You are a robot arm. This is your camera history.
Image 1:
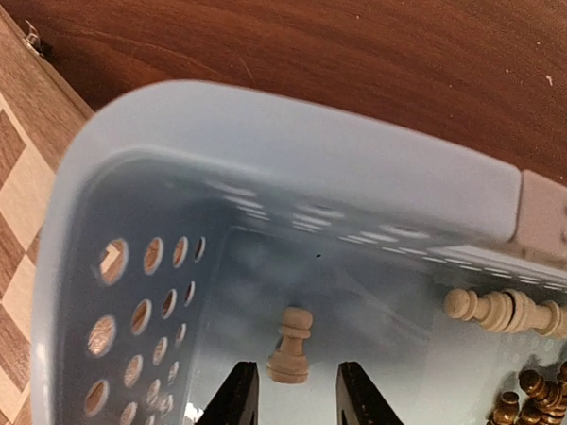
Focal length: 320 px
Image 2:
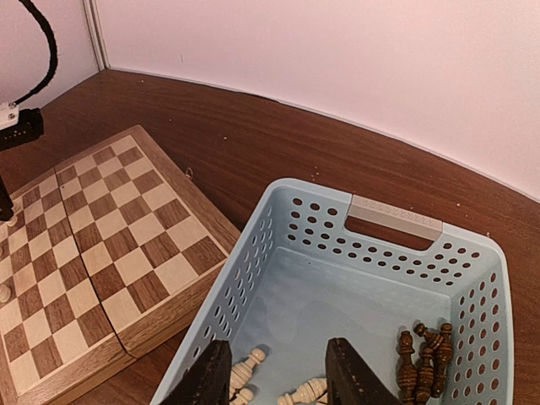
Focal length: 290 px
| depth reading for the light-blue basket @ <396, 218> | 207mm |
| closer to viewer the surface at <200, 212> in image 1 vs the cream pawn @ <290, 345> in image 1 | the surface at <200, 212> in image 1 |
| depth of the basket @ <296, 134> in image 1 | 37mm |
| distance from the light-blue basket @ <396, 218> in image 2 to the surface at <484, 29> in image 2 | 322mm |
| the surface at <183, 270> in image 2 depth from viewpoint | 234mm |
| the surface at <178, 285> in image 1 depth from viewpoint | 85mm |
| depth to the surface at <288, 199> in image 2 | 232mm |
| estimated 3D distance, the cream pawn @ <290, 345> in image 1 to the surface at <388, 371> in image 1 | 42mm |
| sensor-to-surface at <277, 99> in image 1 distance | 37mm |
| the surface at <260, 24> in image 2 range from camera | 423mm |
